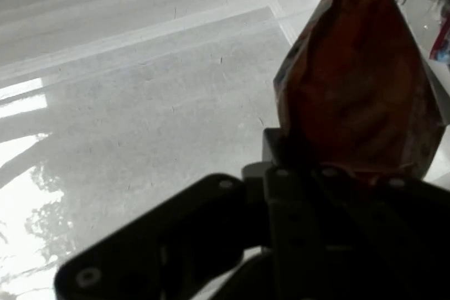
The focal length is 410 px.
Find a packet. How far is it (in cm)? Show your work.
Position in the image: (363, 89)
Opposite edges: (277, 108), (413, 38)
Size in pixels = √((413 − 277)² + (108 − 38)²) = 153 px
Physical size ≈ 5.9 cm
Depth = focal length × physical size / size in pixels = 410 × 5.9 / 153 = 15.8 cm
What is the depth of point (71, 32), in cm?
50.1
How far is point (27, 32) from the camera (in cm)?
50.0
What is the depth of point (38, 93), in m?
0.470
